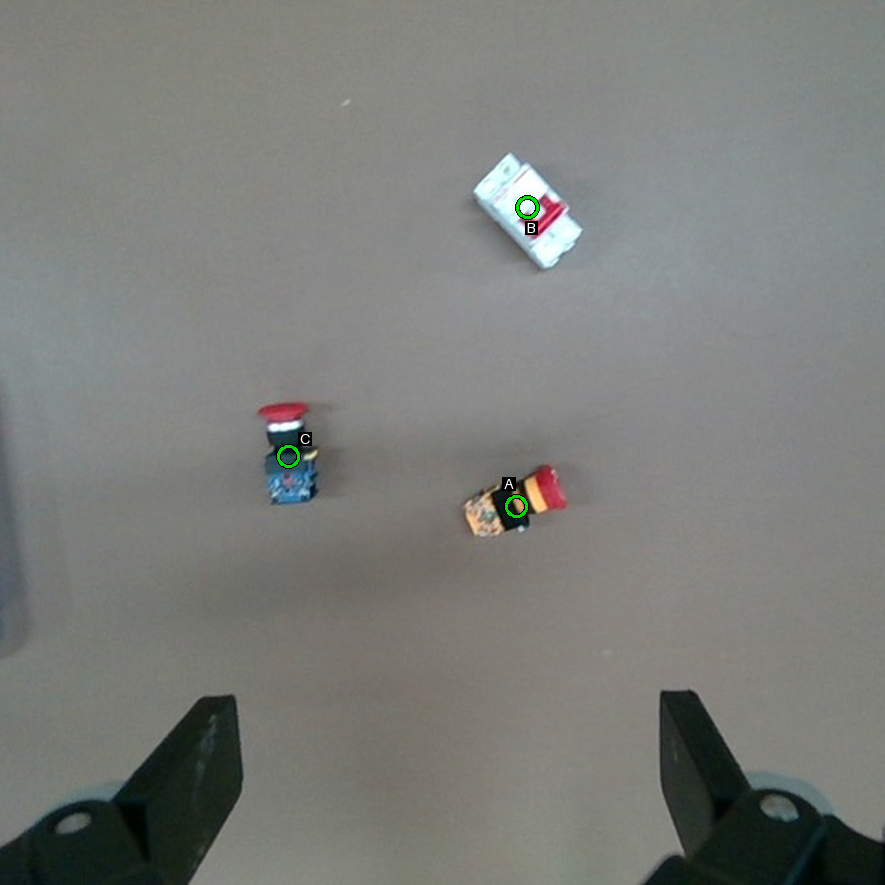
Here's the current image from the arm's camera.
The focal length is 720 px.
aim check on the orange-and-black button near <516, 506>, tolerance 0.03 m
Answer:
No.
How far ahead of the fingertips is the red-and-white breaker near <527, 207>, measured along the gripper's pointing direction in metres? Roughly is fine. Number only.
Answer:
0.35
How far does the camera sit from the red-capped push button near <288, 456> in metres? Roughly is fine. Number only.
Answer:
0.56
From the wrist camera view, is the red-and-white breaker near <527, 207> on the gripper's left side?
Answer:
No.
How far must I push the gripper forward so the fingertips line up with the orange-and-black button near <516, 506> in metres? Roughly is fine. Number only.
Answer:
0.40
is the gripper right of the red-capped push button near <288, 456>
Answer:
Yes.
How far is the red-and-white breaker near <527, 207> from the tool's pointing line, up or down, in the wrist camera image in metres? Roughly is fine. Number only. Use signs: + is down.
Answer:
-0.18
